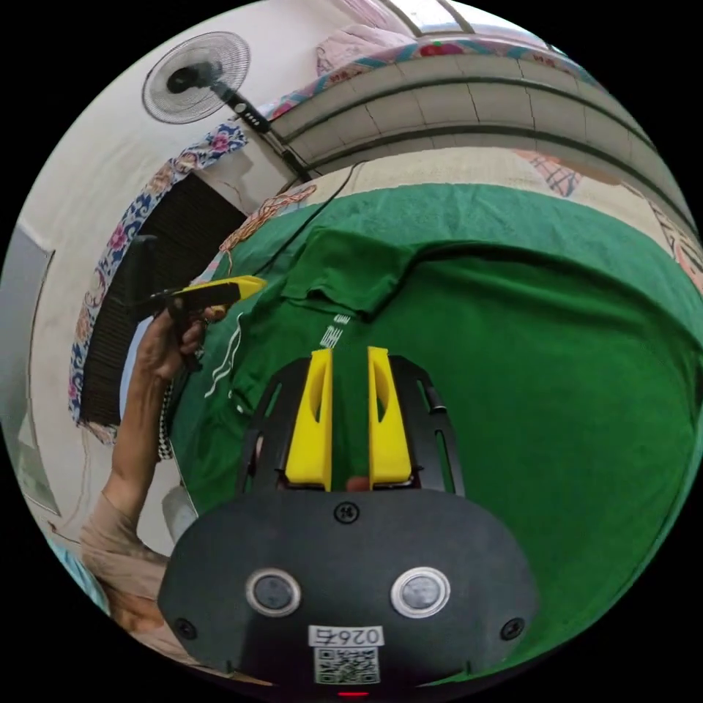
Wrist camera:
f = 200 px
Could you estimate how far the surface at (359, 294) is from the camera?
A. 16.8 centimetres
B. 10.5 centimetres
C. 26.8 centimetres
C

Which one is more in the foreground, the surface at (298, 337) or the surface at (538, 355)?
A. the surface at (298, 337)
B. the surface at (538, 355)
B

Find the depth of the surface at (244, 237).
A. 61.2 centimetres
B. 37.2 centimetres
A

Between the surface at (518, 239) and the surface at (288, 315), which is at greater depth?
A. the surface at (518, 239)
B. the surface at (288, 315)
B

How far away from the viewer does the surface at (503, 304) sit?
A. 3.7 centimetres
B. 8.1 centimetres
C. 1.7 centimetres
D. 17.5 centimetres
D

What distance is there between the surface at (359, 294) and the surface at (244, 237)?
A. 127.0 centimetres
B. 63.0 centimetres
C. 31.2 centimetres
B

